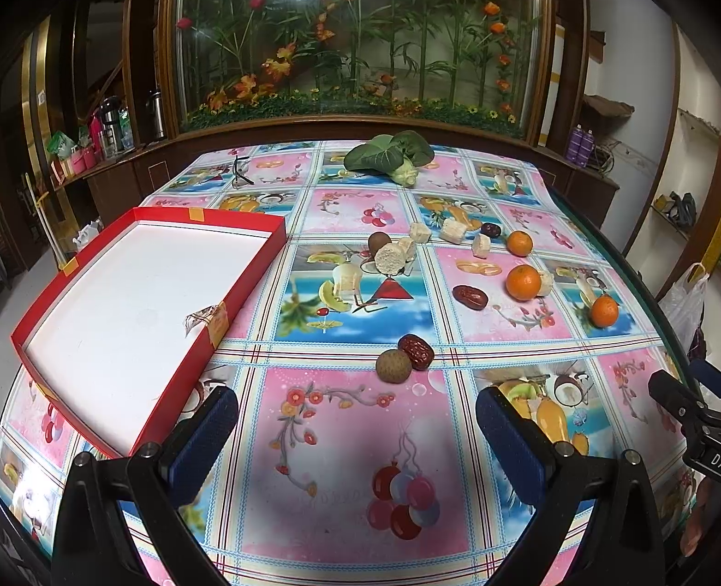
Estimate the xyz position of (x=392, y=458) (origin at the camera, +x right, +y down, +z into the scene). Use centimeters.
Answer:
(1.8, 9.2, 13.9)

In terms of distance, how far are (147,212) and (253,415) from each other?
12.70 inches

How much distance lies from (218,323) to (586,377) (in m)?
0.295

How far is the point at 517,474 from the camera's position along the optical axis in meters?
0.064

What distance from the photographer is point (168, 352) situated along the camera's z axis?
17.3 centimetres

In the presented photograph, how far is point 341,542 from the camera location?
101 millimetres

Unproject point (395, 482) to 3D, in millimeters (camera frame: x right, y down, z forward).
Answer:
(19, 102, 128)

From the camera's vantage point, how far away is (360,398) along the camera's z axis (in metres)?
0.167

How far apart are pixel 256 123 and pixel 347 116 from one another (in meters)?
0.394

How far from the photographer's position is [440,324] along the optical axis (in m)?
0.215

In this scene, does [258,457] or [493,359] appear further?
[493,359]

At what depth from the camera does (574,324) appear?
220 mm

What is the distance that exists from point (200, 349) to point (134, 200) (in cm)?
145.4

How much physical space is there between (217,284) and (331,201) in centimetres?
19.6

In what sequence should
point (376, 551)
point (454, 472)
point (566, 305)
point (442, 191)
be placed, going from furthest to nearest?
point (442, 191) > point (566, 305) > point (454, 472) > point (376, 551)

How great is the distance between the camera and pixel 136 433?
124 mm

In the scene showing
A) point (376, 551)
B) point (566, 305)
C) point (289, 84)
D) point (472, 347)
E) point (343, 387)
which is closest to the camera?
point (376, 551)

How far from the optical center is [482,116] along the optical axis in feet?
3.492

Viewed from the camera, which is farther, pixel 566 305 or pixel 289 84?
pixel 289 84

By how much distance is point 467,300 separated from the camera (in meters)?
0.224

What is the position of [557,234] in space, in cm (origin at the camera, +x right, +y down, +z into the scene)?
(30.0, -9.2, 35.2)

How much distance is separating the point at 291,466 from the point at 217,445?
2.81 inches

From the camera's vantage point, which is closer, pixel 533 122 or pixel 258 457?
pixel 258 457
